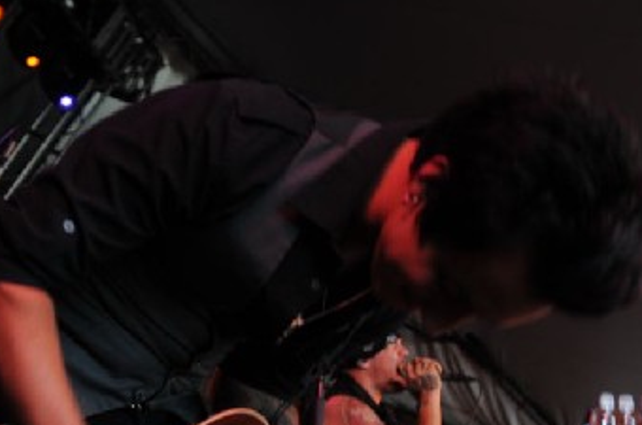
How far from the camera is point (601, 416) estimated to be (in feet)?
9.84

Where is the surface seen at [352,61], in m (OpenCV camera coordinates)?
(0.21, -1.05, 5.94)

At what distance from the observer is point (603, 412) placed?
3.01 m

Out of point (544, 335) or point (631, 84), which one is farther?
point (544, 335)

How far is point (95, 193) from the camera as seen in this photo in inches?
56.1

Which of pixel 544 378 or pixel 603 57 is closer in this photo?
pixel 603 57

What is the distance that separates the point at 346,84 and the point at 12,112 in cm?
290

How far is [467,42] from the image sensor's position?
517 cm

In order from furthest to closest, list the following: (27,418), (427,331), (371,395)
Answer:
(371,395) → (427,331) → (27,418)

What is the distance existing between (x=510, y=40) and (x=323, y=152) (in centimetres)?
352

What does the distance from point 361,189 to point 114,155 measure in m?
0.54

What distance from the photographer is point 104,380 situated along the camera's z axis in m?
1.78

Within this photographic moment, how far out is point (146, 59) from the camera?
23.8 feet

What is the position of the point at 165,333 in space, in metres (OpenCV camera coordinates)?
(-0.34, 0.26, 1.79)

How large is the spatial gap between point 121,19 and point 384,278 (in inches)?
226

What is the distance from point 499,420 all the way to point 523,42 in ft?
11.5

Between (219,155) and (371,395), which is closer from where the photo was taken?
(219,155)

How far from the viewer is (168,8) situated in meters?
6.91

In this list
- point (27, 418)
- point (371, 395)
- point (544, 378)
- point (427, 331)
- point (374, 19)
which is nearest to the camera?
point (27, 418)

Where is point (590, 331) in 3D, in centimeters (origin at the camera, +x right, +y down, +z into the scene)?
(183, 82, 587)

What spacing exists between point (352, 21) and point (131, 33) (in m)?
2.30

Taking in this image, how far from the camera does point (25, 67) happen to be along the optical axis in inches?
271

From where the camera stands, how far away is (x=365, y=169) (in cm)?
175
